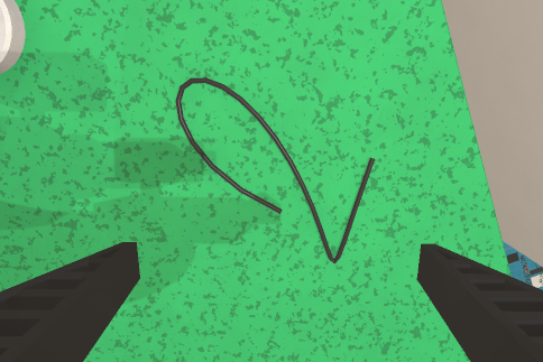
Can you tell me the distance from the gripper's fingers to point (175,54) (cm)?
28.6 centimeters
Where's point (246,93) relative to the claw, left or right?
left
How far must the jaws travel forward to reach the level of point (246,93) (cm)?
25.5 centimeters
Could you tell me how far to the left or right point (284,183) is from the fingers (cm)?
0.3 centimeters to the right
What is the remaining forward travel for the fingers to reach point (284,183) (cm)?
25.3 centimeters
